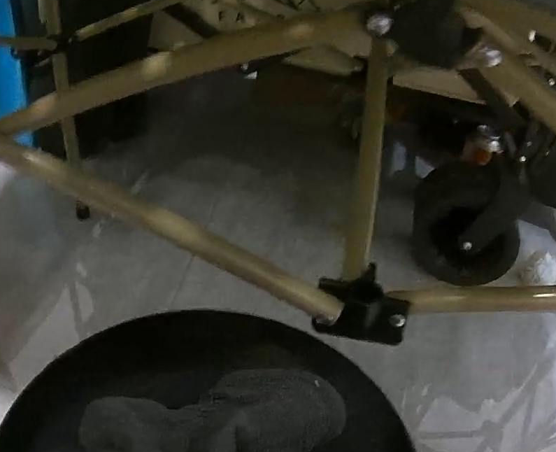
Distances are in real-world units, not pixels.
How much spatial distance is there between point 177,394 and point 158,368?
21mm

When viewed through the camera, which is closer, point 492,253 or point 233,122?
point 492,253

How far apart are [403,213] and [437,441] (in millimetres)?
459

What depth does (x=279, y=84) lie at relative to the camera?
1335mm

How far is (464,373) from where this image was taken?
2.111ft

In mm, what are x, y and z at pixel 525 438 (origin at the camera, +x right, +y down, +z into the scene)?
(327, 244, 571)

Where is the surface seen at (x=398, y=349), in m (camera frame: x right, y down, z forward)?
(0.162, 0.155, 0.662)

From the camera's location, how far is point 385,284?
2.506ft

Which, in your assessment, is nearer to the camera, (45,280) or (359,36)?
(359,36)

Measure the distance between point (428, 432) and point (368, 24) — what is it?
1.682 feet

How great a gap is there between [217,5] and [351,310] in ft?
1.909

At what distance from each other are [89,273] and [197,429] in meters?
0.639

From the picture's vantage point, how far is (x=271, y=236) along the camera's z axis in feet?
2.702

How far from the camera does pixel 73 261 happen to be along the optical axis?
73.0 cm

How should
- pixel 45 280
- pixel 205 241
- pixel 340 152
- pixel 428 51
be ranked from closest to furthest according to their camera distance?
pixel 428 51 < pixel 205 241 < pixel 45 280 < pixel 340 152

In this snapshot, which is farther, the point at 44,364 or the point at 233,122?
the point at 233,122

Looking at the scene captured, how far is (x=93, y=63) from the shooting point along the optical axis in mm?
685

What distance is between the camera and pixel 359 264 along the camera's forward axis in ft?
0.926

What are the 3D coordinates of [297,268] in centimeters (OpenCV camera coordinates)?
(2.9, 6.2, 76.8)

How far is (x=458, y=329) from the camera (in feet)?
2.311

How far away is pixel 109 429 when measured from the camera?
0.414ft

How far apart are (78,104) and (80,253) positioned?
0.568m

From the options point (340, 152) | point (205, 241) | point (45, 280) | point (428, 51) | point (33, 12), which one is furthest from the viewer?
point (340, 152)
